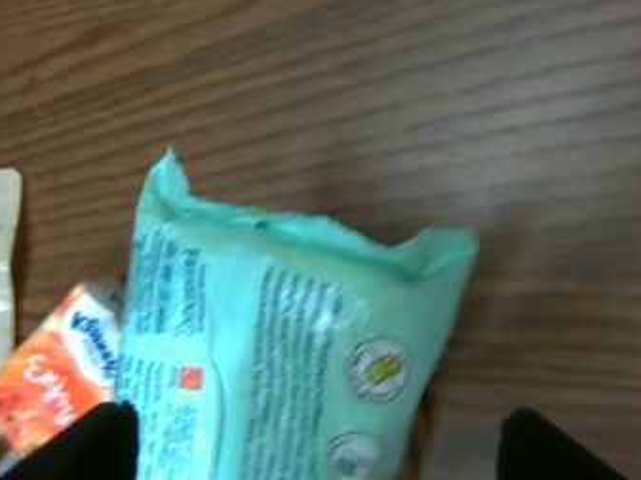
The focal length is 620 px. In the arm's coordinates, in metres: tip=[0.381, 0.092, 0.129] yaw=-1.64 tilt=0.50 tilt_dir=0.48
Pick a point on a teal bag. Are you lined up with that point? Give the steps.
Teal bag: at (291, 317)
Going straight down, the gripper lands at: (356, 391)
Offset right in the picture ~ -0.013 m
Offset up in the picture ~ 0.013 m
Picture right, in the arm's axes = (cos(yaw), sin(yaw)) = (cos(-1.64), sin(-1.64)) = (-0.069, -0.998)
Picture up, in the arm's axes = (-sin(yaw), cos(yaw)) = (0.998, -0.069)
Move = offset right * picture right + offset up * picture up = -0.013 * (-0.069, -0.998) + 0.013 * (0.998, -0.069) = (0.014, 0.012) m
New position = tip + move = (0.381, 0.092) + (0.014, 0.012) = (0.395, 0.104) m
Distance to move = sqrt(0.014**2 + 0.012**2) = 0.018 m
Lined up (within 0.02 m)? 0.018 < 0.02, so yes
